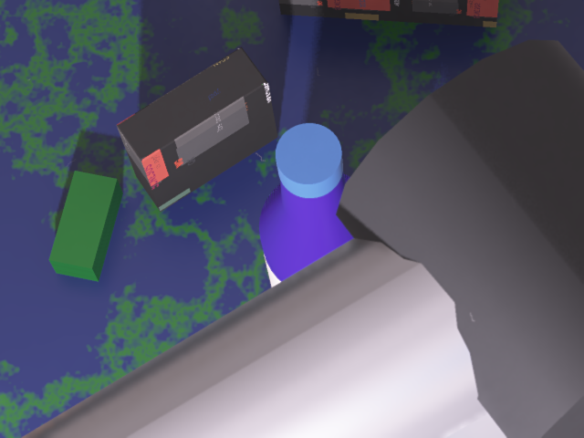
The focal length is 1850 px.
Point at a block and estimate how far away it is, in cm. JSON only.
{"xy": [86, 225], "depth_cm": 105.6}
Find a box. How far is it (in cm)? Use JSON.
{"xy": [200, 129], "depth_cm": 101.8}
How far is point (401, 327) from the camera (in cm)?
58.2
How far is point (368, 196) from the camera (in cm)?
59.3
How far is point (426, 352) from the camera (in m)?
0.58
